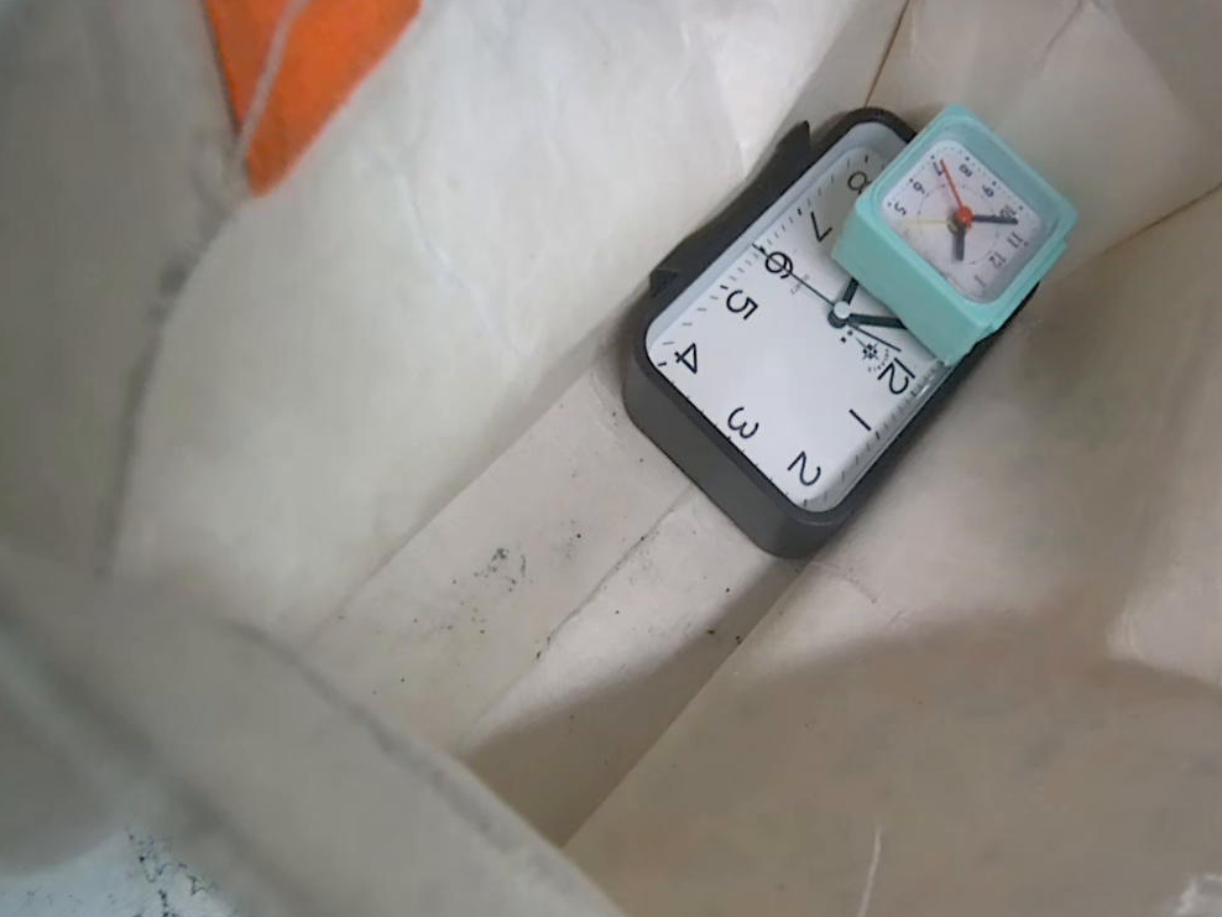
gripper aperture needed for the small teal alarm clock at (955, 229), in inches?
About 2.4 in.

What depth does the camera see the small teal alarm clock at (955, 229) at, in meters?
It's roughly 0.277 m from the lens.

